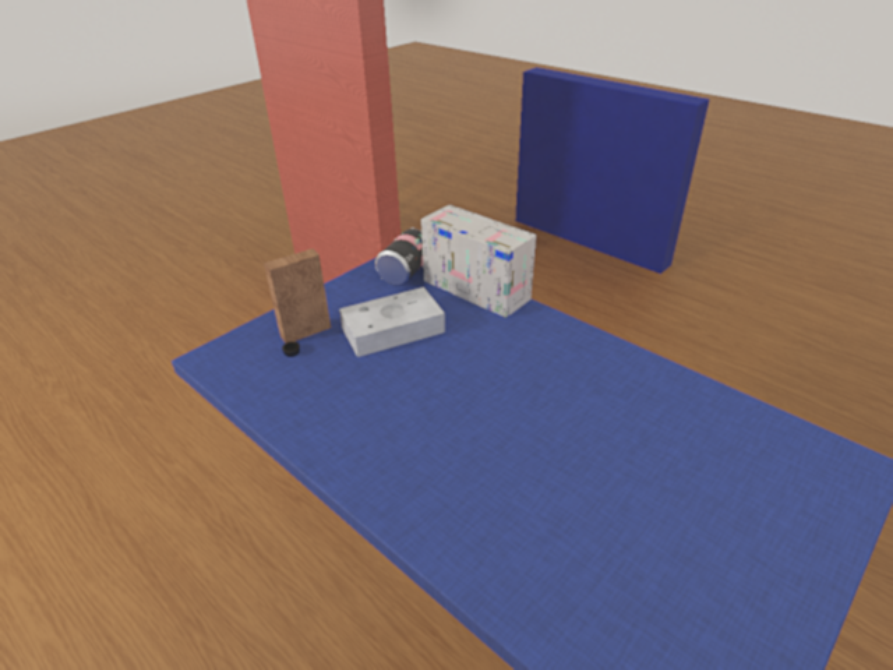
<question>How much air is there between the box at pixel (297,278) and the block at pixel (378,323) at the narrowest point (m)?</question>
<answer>0.019 metres.</answer>
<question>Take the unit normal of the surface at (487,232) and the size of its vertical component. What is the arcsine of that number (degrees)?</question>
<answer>90 degrees.</answer>
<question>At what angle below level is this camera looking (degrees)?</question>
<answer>37 degrees.</answer>
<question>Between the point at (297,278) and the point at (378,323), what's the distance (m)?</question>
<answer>0.150 metres.</answer>
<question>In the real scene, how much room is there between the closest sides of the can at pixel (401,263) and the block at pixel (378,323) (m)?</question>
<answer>0.065 metres.</answer>
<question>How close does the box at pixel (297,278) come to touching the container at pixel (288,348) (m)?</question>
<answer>0.011 metres.</answer>
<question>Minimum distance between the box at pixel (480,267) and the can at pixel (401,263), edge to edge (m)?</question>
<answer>0.012 metres.</answer>
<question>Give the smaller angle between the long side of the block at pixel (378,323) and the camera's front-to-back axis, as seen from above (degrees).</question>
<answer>67 degrees.</answer>
